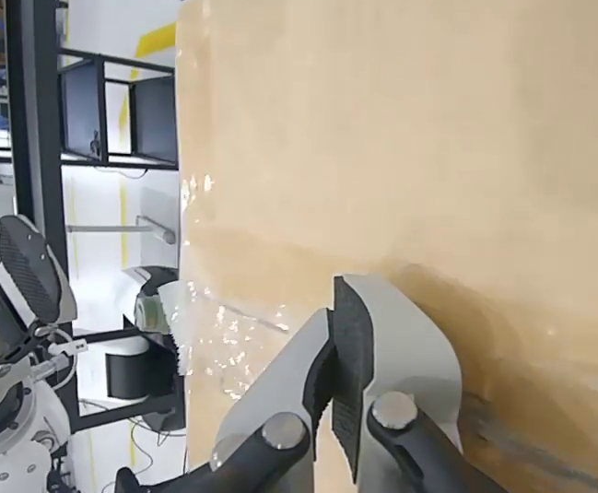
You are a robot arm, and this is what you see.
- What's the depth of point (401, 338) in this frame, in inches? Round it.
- I'd estimate 4 inches.
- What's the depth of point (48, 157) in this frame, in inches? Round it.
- I'd estimate 25 inches.
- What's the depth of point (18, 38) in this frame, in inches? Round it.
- I'd estimate 32 inches.
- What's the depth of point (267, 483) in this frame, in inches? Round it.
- I'd estimate 3 inches.
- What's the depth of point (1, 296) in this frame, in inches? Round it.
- I'd estimate 10 inches.
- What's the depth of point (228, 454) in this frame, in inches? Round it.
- I'd estimate 3 inches.
